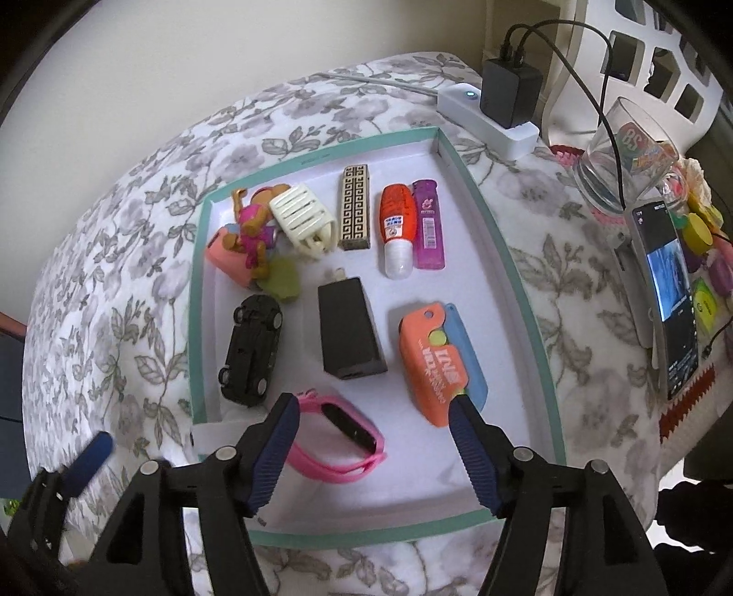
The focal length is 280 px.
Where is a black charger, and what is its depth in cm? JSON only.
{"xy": [350, 334], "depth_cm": 14.7}
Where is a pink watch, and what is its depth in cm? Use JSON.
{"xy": [347, 440], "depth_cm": 16.9}
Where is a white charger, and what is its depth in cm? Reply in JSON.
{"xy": [215, 433], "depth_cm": 13.8}
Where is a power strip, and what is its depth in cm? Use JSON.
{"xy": [485, 114], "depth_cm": 20.2}
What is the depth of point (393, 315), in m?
0.19
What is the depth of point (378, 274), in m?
0.20
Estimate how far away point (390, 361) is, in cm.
18.0
